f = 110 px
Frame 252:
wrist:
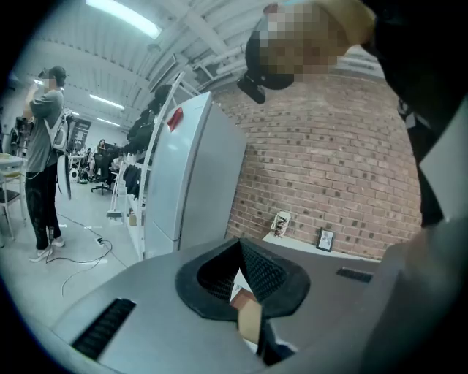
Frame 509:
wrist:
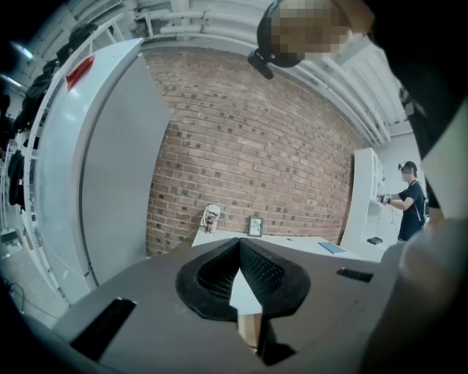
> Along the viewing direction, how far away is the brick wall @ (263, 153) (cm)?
I'd estimate 83.3 cm.
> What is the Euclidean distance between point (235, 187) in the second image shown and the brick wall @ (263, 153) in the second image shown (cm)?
33.5 cm
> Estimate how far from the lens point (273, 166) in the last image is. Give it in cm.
It's about 85.4 cm away.
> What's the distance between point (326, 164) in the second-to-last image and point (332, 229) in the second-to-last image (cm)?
That's roughly 47.1 cm.
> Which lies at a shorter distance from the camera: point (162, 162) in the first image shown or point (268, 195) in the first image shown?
That's point (162, 162) in the first image shown.
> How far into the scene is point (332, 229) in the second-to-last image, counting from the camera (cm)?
Its depth is about 60.1 cm.
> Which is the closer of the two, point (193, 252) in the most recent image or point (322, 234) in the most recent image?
Point (193, 252) in the most recent image, it seems.
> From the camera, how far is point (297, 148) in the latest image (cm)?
It's 89.8 cm away.
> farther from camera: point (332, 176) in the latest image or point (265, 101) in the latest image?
I'd go with point (332, 176) in the latest image.
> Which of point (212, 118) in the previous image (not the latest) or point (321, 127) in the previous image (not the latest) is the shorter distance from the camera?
It's point (212, 118) in the previous image (not the latest).
